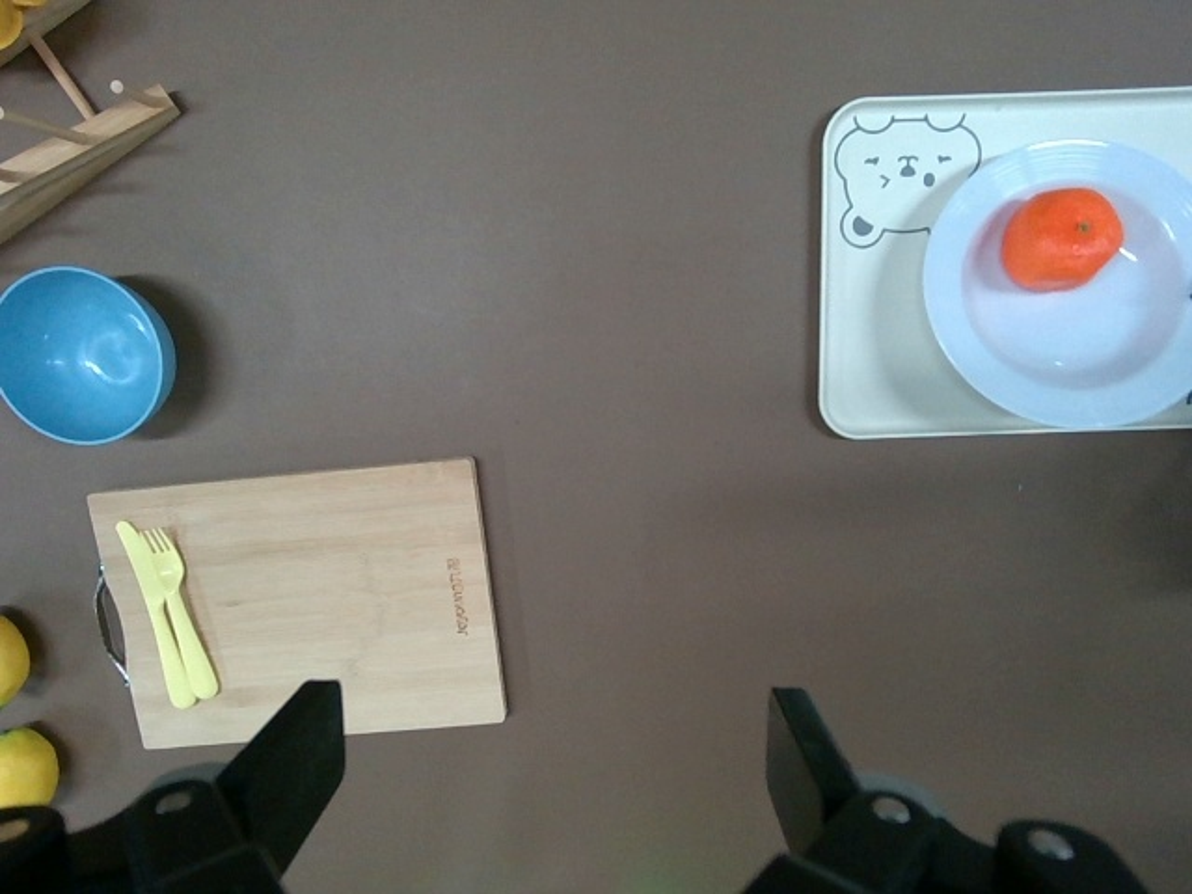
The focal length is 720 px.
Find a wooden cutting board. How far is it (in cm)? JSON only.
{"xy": [325, 576], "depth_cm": 61.8}
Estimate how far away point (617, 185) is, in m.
0.573
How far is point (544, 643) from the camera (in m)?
0.640
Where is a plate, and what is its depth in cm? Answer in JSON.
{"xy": [1094, 354], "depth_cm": 59.1}
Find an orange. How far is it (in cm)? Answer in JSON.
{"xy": [1066, 233], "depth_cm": 52.8}
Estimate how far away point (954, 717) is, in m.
0.649
